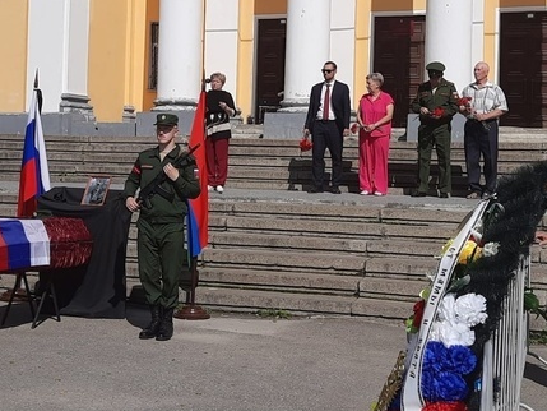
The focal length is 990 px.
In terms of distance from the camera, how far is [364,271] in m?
10.4

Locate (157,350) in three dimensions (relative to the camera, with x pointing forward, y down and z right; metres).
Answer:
(8.30, 1.21, -0.97)

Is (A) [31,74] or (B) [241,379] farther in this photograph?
(A) [31,74]

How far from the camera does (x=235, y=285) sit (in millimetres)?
10473

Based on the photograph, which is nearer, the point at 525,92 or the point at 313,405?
the point at 313,405

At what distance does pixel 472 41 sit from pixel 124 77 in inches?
344

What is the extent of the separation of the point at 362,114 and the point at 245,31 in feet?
32.9

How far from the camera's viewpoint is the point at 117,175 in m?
16.3

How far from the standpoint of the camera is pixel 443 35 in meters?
19.0

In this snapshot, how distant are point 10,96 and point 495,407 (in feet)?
64.8

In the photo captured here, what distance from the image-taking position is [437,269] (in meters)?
4.32

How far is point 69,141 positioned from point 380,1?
8.31 metres

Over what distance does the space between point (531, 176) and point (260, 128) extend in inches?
707

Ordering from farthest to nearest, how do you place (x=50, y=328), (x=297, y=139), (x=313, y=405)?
(x=297, y=139) → (x=50, y=328) → (x=313, y=405)

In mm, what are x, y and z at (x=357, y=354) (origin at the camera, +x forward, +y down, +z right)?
(8364, 1246, 706)

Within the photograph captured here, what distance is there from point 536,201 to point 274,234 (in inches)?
292

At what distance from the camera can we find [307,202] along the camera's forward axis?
40.1 feet

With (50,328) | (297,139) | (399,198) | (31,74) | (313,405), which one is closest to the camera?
(313,405)

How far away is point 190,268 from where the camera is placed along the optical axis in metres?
10.0

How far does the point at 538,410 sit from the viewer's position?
672cm

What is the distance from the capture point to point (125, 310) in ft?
32.6

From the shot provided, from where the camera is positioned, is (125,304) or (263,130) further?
(263,130)

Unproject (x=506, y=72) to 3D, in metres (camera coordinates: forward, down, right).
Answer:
(22.04, -2.96, 5.19)
